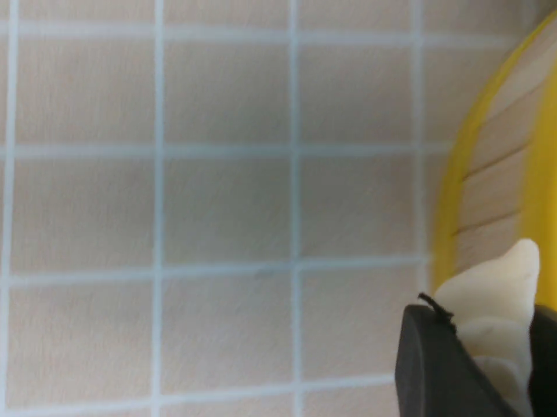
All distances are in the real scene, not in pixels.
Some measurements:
Prompt: Let me check the distance from point (42, 334) to point (546, 248). Reply in plain English.
Response: Somewhere around 15.1 cm.

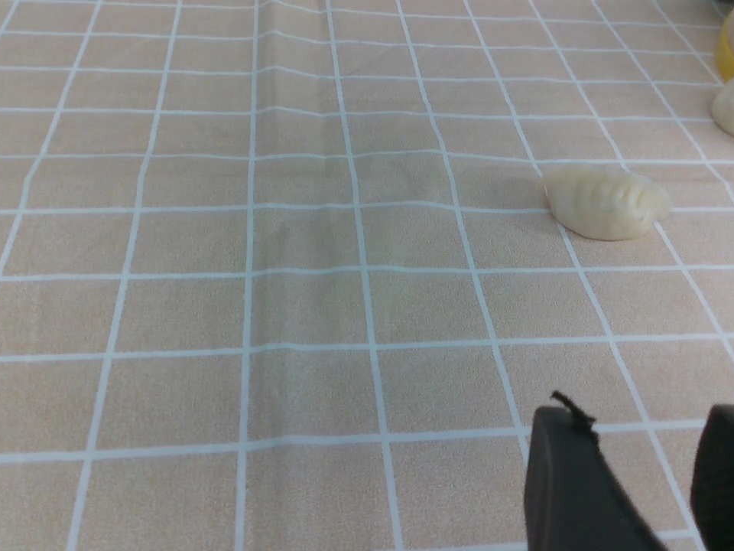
Prompt: Let me check the distance from point (213, 526) to point (73, 58). Reply in plain English.
Response: Somewhere around 29.1 cm.

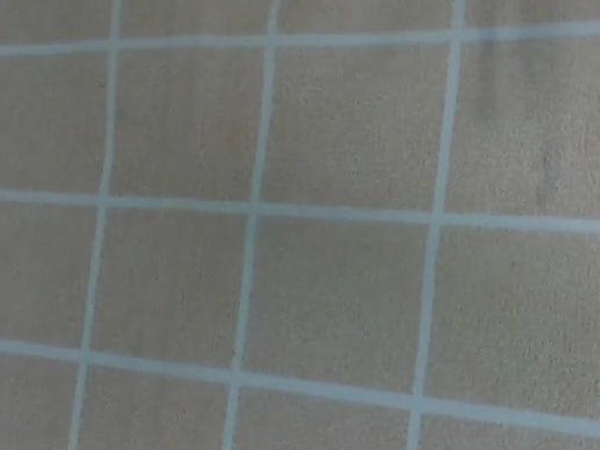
Prompt: Let me check the distance from point (545, 177) to point (598, 367). Reply in plain English.
Response: Somewhere around 4.1 cm.

